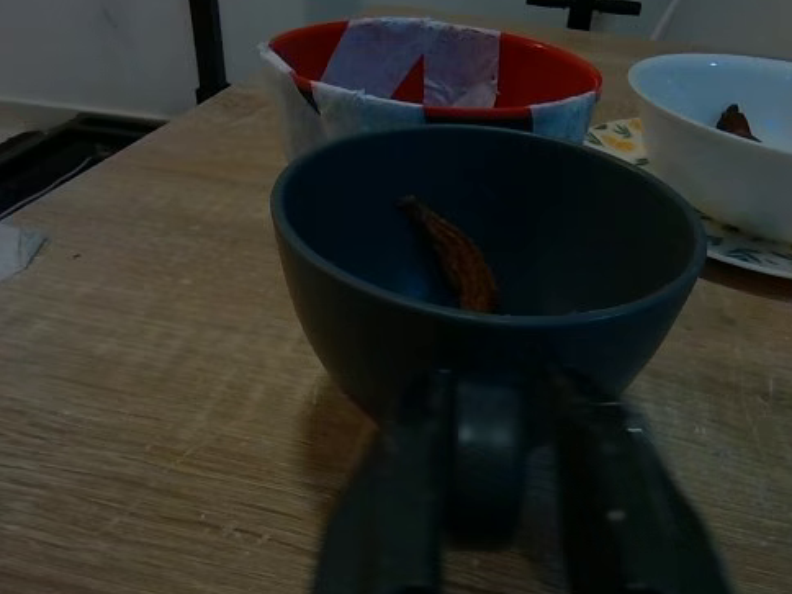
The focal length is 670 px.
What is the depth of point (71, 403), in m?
0.18
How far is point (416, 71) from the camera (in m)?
0.29
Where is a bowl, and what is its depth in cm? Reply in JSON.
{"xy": [383, 324], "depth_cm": 10.9}
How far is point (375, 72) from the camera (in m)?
0.28
